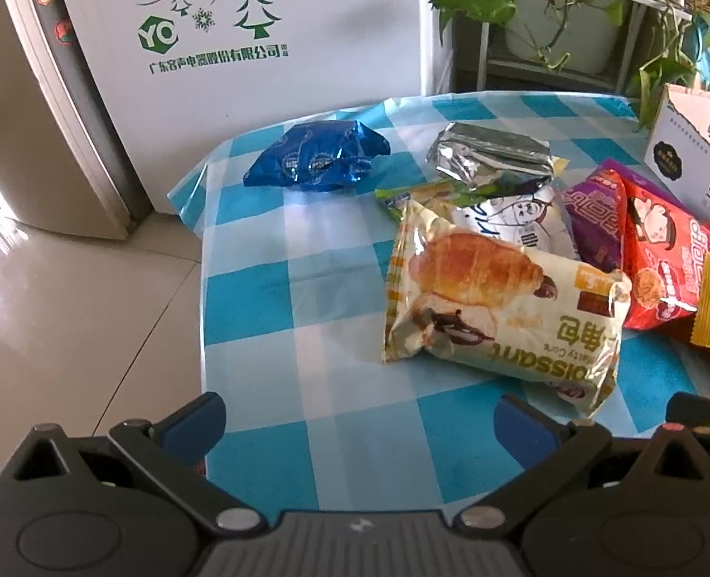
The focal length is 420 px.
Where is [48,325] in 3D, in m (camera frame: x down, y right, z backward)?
(0.065, -0.586, -0.635)

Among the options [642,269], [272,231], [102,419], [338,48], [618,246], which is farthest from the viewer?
[102,419]

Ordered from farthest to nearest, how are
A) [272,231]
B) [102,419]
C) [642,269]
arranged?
1. [102,419]
2. [272,231]
3. [642,269]

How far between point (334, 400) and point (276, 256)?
0.363 feet

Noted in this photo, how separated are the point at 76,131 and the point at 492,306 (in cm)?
70.6

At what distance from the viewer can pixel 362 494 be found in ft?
0.570

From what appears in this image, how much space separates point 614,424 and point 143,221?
2.782 feet

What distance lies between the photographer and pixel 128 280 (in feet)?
2.219

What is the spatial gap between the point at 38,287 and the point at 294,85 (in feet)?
2.274

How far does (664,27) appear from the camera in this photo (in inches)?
11.00

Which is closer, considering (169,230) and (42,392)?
(42,392)

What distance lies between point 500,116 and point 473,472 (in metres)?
0.358

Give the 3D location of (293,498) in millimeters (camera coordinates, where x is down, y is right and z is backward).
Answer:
(97, -29, -174)

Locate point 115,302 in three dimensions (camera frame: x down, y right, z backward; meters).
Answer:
(0.022, -0.423, -0.650)

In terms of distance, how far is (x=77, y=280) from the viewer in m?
0.695

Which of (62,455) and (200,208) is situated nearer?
(62,455)

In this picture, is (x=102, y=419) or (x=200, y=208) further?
(x=102, y=419)

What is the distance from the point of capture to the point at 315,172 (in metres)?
0.270

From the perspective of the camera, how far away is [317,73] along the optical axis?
43.1 cm

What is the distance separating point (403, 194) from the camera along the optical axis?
281 millimetres

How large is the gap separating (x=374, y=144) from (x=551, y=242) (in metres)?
0.162

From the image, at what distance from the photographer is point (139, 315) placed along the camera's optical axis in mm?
625

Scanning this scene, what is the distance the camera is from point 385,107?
412 mm
